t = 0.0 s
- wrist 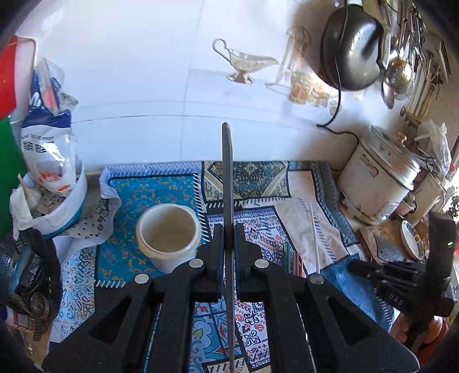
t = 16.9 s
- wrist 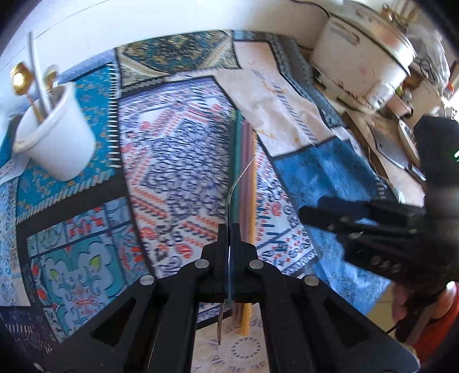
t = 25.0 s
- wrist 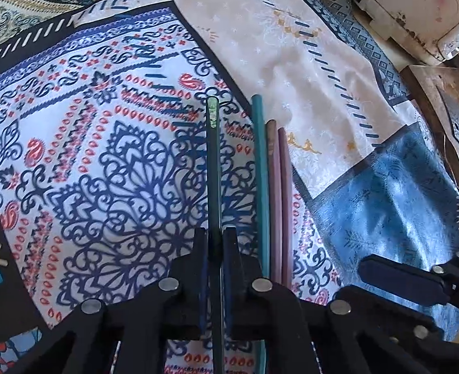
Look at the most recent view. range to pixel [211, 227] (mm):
122
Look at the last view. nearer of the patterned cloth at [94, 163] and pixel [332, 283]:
patterned cloth at [94, 163]
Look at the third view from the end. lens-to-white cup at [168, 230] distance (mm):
265
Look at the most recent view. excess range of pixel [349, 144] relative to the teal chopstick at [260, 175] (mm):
37
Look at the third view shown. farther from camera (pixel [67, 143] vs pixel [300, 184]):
pixel [300, 184]
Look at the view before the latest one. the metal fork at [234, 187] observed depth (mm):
191
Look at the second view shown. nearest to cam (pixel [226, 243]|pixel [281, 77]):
pixel [226, 243]
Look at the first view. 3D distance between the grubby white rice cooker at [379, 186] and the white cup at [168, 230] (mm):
542
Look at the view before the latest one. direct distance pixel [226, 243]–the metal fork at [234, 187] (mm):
98
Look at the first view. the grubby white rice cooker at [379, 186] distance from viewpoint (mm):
371
